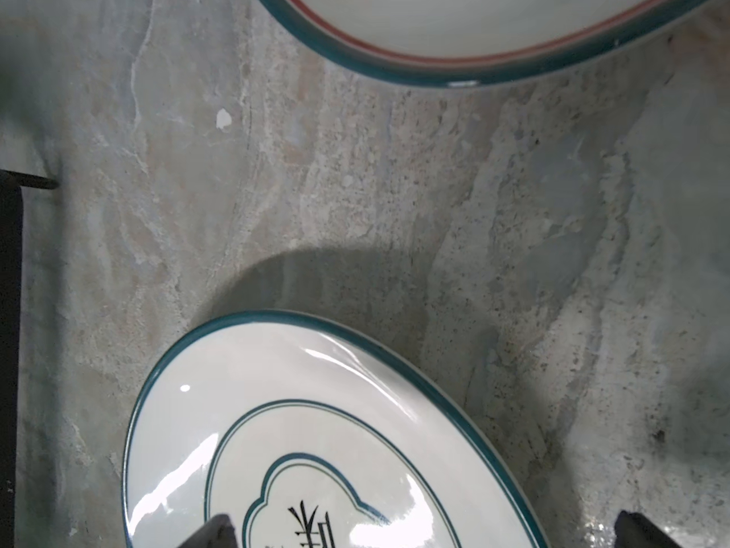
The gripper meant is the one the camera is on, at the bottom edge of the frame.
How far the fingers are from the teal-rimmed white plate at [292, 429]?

8.5 cm.

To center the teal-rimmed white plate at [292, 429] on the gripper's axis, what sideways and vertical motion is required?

Left by 5.3 cm and down by 2.4 cm.

